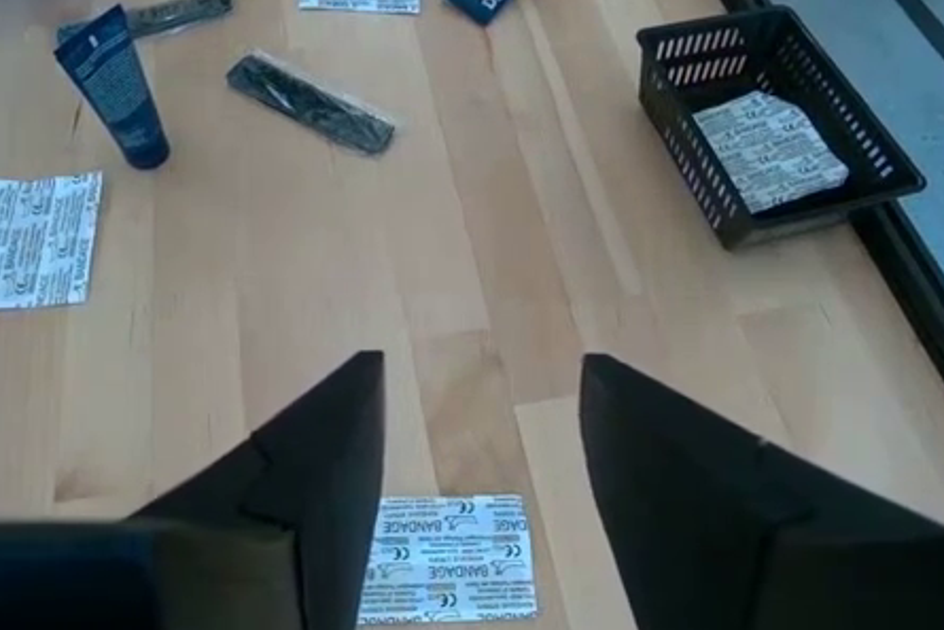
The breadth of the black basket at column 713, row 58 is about 116 millimetres.
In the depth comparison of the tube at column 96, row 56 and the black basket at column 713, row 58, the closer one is the tube.
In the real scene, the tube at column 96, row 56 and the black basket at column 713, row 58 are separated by 385 millimetres, point to point.
